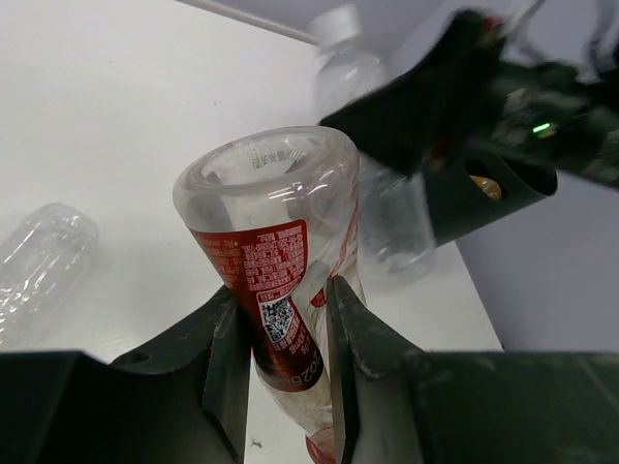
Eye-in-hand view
The camera is separated from pixel [314, 229] by 11.5 centimeters.
By my estimate, pixel [591, 193] is 67.0 centimeters from the camera.
The camera sees pixel [11, 38] at a depth of 42.9 centimeters.
The range from the camera to pixel [158, 270] is 41.5 centimeters.
The camera is separated from pixel [276, 446] by 41.0 centimeters.
